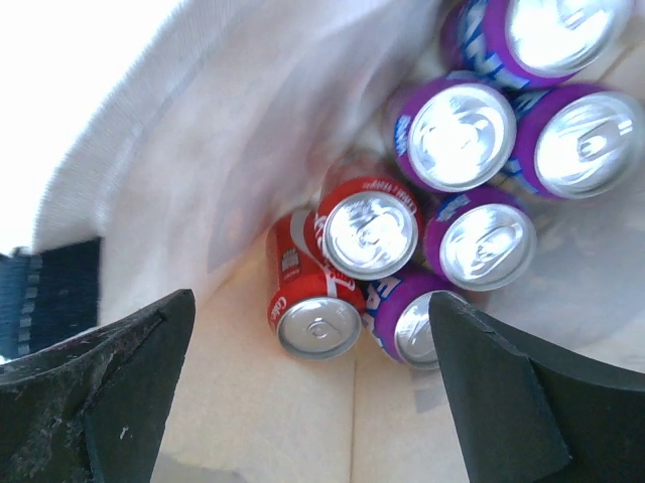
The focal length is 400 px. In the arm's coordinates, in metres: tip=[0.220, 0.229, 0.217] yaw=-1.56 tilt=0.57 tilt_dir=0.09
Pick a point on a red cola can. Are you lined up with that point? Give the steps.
Red cola can: pixel (366, 221)
Spot straight below the gripper: (322, 235)
Offset right in the picture ~ 0.025 m
Offset up in the picture ~ 0.009 m
Picture right, in the arm's axes = (cos(yaw), sin(yaw)) = (cos(-1.56), sin(-1.56)) = (0.011, -1.000)
Picture up, in the arm's axes = (-sin(yaw), cos(yaw)) = (1.000, 0.011)
Move = offset right * picture right + offset up * picture up = 0.025 * (0.011, -1.000) + 0.009 * (1.000, 0.011) = (0.009, -0.025) m
New position = tip + move = (0.220, 0.229) + (0.009, -0.025) = (0.229, 0.204) m
Length of the move = sqrt(0.009**2 + (-0.025)**2) = 0.027 m
Lined up (within 0.02 m)? 0.027 >= 0.02, so no
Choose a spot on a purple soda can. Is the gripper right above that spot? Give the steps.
Purple soda can: pixel (578, 146)
Spot straight below the gripper: (322, 235)
Offset right in the picture ~ 0.135 m
Offset up in the picture ~ 0.053 m
Picture right, in the arm's axes = (cos(yaw), sin(yaw)) = (cos(-1.56), sin(-1.56)) = (0.011, -1.000)
Picture up, in the arm's axes = (-sin(yaw), cos(yaw)) = (1.000, 0.011)
Move = offset right * picture right + offset up * picture up = 0.135 * (0.011, -1.000) + 0.053 * (1.000, 0.011) = (0.054, -0.134) m
New position = tip + move = (0.220, 0.229) + (0.054, -0.134) = (0.274, 0.095) m
Length of the move = sqrt(0.054**2 + (-0.134)**2) = 0.144 m
Lined up (within 0.02 m)? 0.144 >= 0.02, so no
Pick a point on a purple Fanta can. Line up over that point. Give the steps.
Purple Fanta can: pixel (527, 44)
Spot straight below the gripper: (322, 235)
Offset right in the picture ~ 0.099 m
Offset up in the picture ~ 0.101 m
Picture right, in the arm's axes = (cos(yaw), sin(yaw)) = (cos(-1.56), sin(-1.56)) = (0.011, -1.000)
Picture up, in the arm's axes = (-sin(yaw), cos(yaw)) = (1.000, 0.011)
Move = offset right * picture right + offset up * picture up = 0.099 * (0.011, -1.000) + 0.101 * (1.000, 0.011) = (0.102, -0.098) m
New position = tip + move = (0.220, 0.229) + (0.102, -0.098) = (0.322, 0.131) m
Length of the move = sqrt(0.102**2 + (-0.098)**2) = 0.141 m
Lined up already (within 0.02 m)? 0.141 >= 0.02, so no
